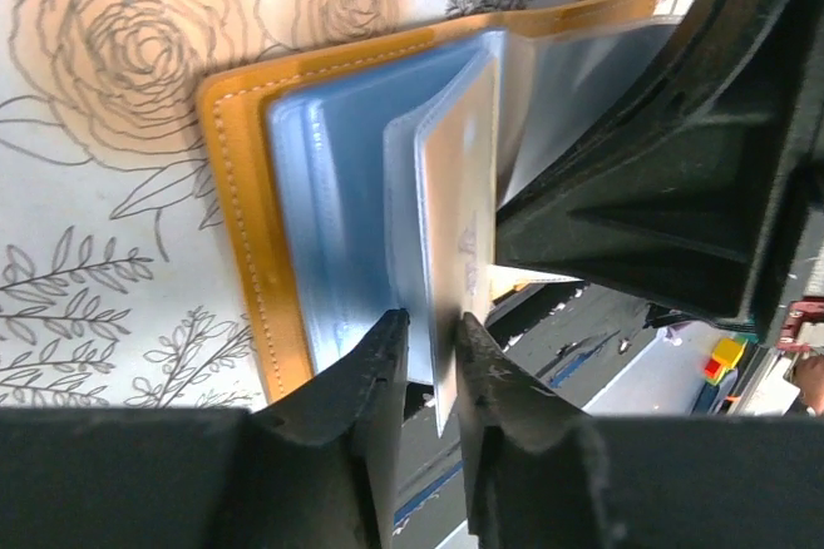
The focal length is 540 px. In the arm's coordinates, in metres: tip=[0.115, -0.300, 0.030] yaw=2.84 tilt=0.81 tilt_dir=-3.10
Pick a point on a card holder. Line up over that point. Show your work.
Card holder: at (240, 92)
Spot straight below the gripper: (379, 286)
Offset right in the picture ≈ -0.032 m
Offset up in the picture ≈ 0.068 m
Picture right, in the arm's axes = (cos(yaw), sin(yaw)) = (cos(2.84), sin(2.84)) = (-0.955, 0.297)
Picture up, in the arm's axes = (-sin(yaw), cos(yaw)) = (-0.297, -0.955)
Move = offset right × picture right + offset up × picture up = -0.032 × (-0.955, 0.297) + 0.068 × (-0.297, -0.955) = (0.010, -0.074) m
Target = tip + move = (0.115, -0.300) + (0.010, -0.074) = (0.125, -0.374) m
Length of the move = √(0.010² + (-0.074)²) = 0.075 m
Lined up already (within 0.02 m)? 0.075 ≥ 0.02, so no
